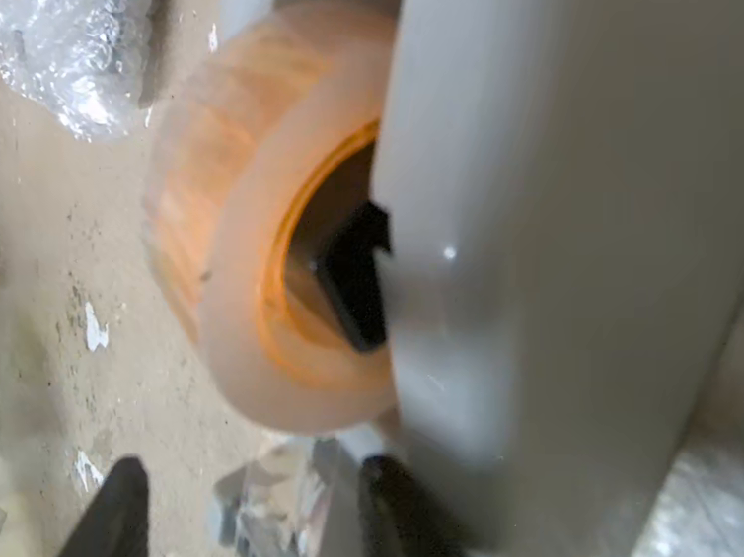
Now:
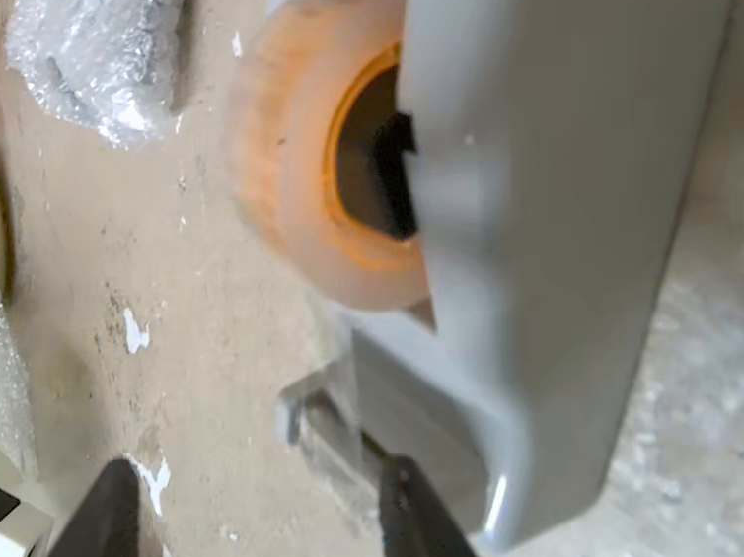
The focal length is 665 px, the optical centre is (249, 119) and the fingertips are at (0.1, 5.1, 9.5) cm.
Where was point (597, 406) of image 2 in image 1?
[595, 545]
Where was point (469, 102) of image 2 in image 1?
[465, 204]
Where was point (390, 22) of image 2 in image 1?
[368, 79]
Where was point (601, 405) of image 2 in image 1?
[600, 545]
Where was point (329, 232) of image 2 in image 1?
[262, 352]
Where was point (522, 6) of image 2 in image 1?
[557, 83]
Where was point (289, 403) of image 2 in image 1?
[226, 499]
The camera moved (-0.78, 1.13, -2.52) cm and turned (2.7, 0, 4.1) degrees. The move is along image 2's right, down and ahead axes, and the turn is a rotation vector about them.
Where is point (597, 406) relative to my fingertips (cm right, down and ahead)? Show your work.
Match in image 1: (595, 545)
Lens distortion: small
Without the rotation = (595, 545) rotated by (-2.7, 0, -4.1) degrees = (637, 564)
Parallax in y = 564 − 406 = 158 px
Pixels from centre = 564 − 119 = 445 px
Depth = (focal length × move down − pixels from centre × move ahead) / parallax = (665 × 1.13 − 445 × (-2.52)) / 158 = (751.45 − (-1121.4)) / 158 = 1872.85 / 158 = 11.9 cm
Right of the camera ≈ 6.3 cm
Down from the camera ≈ 4.8 cm
Offset = (right, down, depth) − fingertips = (6.3, 4.8, 11.9) − (0.1, 5.1, 9.5) = (6.2, -0.3, 2.4) cm
Would the fingertips close on that exact spot? no
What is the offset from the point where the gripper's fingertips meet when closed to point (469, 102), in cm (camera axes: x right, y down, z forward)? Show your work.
Match in image 1: (465, 204)
Lens distortion: small
Without the rotation = (465, 204) rotated by (-2.7, 0, -4.1) degrees = (473, 220)
Parallax in y = 220 − 102 = 118 px
Pixels from centre = 220 − 119 = 101 px
Depth = (focal length × move down − pixels from centre × move ahead) / parallax = (665 × 1.13 − 101 × (-2.52)) / 118 = (751.45 − (-254.52)) / 118 = 1005.97 / 118 = 8.5 cm
Right of the camera = (x − centre x) × depth / focal length = (469 − 249) × 8.5 / 665 = 2.8 cm
Down from the camera = (y − centre y) × depth / focal length = (102 − 119) × 8.5 / 665 = -0.2 cm
Offset = (right, down, depth) − fingertips = (2.8, -0.2, 8.5) − (0.1, 5.1, 9.5) = (2.7, -5.3, -1.0) cm
Would the fingertips close on that exact spot? no
